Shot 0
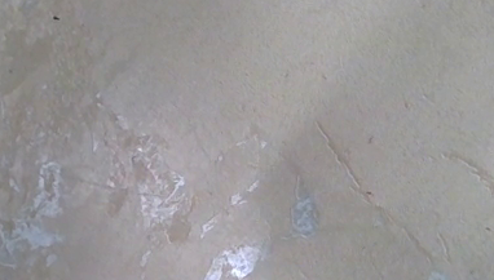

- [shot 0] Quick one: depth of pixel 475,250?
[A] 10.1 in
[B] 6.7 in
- A
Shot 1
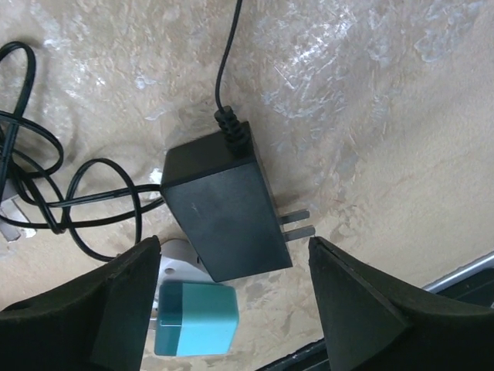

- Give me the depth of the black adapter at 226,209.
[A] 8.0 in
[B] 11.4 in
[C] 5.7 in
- C
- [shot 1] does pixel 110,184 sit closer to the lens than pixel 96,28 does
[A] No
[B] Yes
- A
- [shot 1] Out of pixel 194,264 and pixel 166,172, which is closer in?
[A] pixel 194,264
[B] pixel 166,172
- B
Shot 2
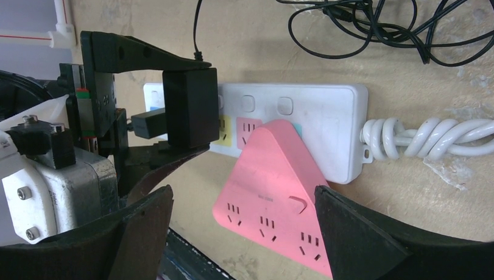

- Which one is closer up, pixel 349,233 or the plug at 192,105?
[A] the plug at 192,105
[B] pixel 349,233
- B
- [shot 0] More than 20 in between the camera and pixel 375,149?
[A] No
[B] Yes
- A
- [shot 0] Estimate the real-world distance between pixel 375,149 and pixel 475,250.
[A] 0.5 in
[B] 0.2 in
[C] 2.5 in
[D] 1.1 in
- C
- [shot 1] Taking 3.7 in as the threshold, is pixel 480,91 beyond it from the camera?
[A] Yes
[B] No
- A
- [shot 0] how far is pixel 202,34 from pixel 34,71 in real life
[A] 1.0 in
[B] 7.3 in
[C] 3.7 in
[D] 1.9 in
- C
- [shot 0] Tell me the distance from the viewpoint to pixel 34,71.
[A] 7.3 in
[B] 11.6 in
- B
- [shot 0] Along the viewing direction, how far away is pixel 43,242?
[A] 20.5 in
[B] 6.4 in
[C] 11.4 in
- C
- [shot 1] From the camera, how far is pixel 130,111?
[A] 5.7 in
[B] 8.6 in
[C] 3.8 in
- A
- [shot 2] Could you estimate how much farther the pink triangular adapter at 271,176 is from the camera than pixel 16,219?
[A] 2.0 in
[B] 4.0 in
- B
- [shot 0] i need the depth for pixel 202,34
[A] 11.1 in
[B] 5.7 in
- A
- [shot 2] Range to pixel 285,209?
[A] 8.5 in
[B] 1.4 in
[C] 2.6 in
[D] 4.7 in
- A
